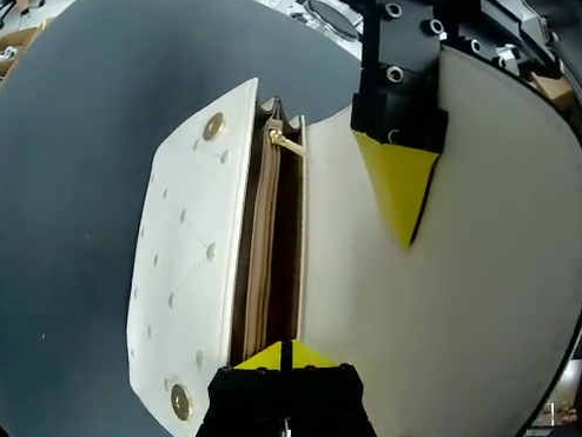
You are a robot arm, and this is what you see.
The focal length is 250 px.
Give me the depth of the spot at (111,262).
Approximately 0.17m.
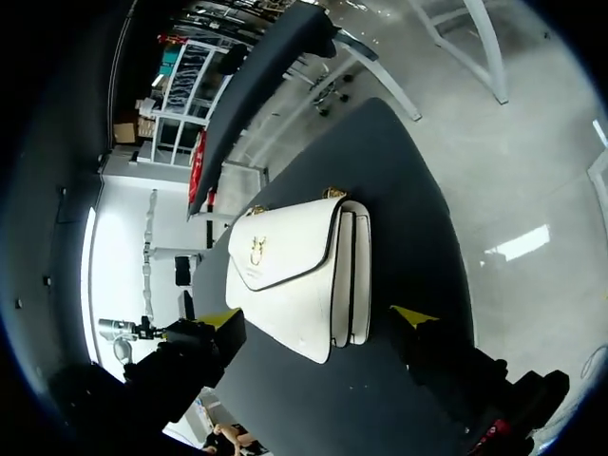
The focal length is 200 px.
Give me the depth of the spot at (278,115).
Approximately 2.02m.
